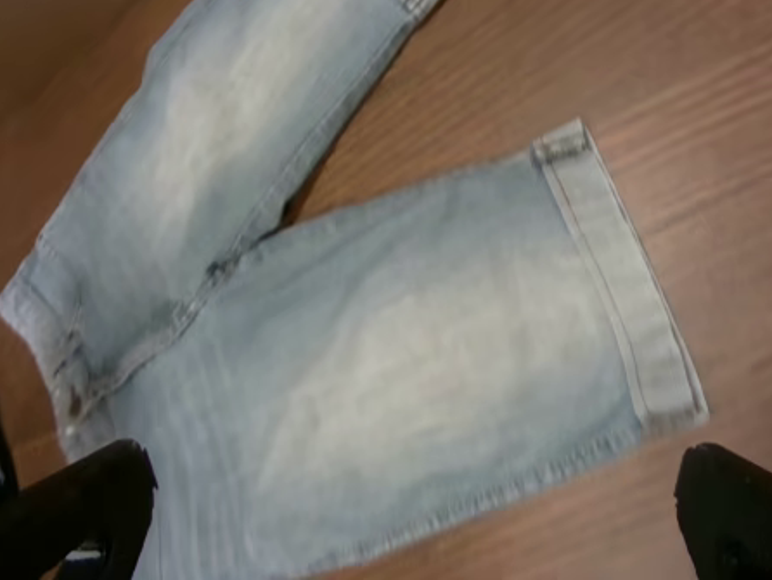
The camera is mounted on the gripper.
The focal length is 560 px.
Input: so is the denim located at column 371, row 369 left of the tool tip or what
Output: Yep
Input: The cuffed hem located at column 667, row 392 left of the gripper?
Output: Nope
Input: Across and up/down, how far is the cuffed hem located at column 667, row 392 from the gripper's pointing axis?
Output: The gripper should go 147 mm to the right and 132 mm down.
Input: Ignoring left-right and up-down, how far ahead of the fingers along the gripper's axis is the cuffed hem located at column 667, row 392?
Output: About 196 mm along the axis.
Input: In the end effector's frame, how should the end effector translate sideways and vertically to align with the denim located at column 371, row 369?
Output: To line the gripper up with the denim located at column 371, row 369 in its own frame, it should move 33 mm to the left and 168 mm down.
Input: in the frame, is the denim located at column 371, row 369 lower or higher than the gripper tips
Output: The denim located at column 371, row 369 is higher in the frame.
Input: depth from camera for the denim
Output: The denim sits about 411 mm away.
